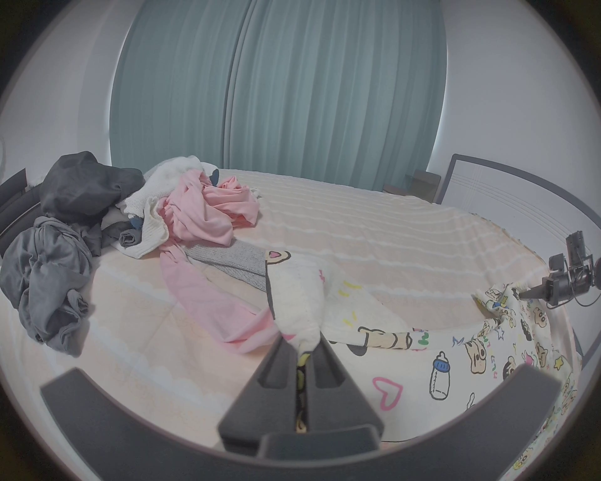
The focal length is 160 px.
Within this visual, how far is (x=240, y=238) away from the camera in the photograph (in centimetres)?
28.3

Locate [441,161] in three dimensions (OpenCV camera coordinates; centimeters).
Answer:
(115.2, -64.5, 96.8)

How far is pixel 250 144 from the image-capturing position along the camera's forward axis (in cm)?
111.2

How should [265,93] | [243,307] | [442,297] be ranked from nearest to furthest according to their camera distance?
[243,307] < [442,297] < [265,93]

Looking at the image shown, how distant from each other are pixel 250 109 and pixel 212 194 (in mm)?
1177

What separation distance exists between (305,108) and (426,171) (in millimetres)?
1178

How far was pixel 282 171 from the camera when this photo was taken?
1212 millimetres

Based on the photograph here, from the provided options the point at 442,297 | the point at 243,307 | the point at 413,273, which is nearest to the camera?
the point at 243,307

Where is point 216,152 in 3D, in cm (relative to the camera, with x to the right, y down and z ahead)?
(-67.6, -70.9, 111.3)

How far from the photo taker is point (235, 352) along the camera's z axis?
4.69 inches

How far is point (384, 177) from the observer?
4.248 feet

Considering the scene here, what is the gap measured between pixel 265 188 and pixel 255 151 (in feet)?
2.45

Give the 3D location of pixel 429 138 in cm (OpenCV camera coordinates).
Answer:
(115.1, -90.7, 104.7)

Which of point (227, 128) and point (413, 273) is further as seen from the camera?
point (227, 128)

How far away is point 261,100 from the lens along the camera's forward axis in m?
0.94

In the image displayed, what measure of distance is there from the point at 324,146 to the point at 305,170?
233mm

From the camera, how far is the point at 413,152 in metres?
1.16

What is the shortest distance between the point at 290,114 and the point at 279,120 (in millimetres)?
93

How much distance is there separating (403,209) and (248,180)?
0.73 meters

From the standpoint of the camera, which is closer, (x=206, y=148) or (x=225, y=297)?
(x=225, y=297)

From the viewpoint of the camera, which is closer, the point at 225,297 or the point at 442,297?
the point at 225,297

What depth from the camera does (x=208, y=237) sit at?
21.0 cm

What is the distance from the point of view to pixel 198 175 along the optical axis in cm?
23.7
